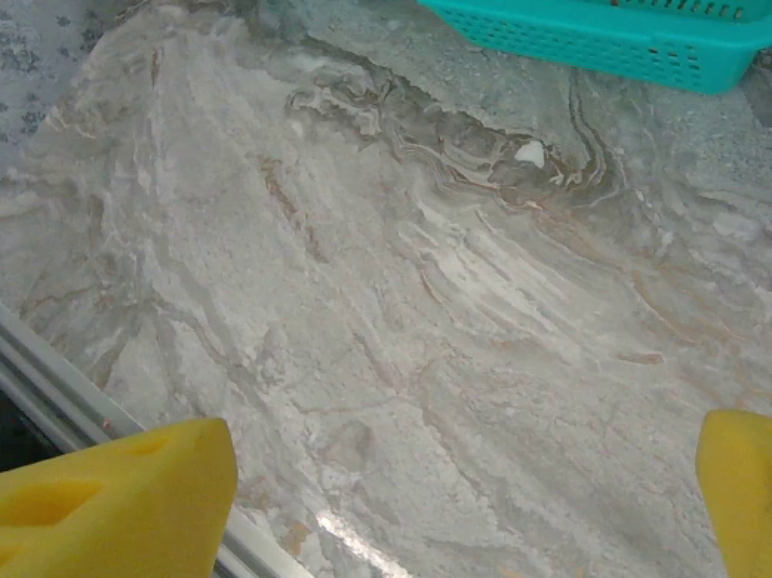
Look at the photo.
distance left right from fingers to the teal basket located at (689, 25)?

10.4 centimeters right

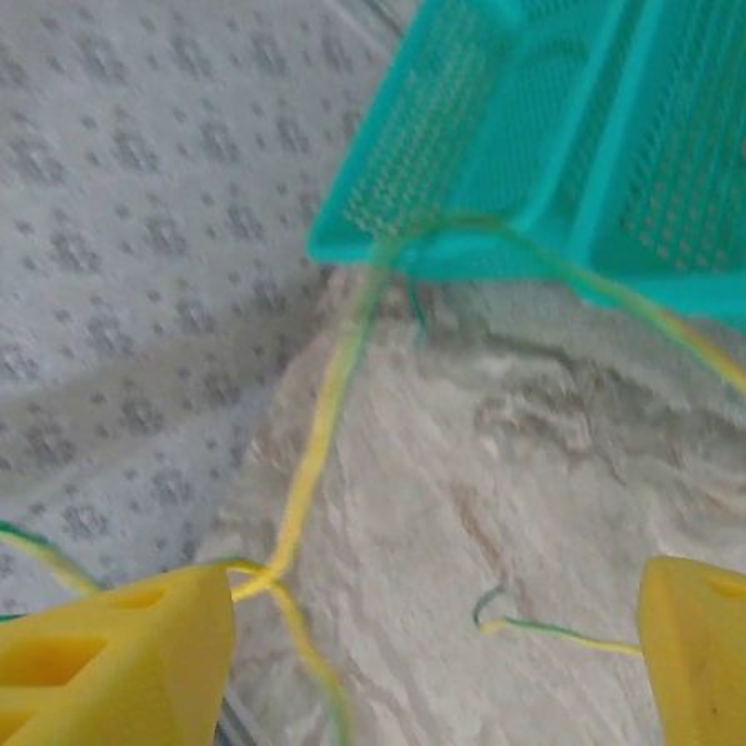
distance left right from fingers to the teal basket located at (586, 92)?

8.8 centimeters right

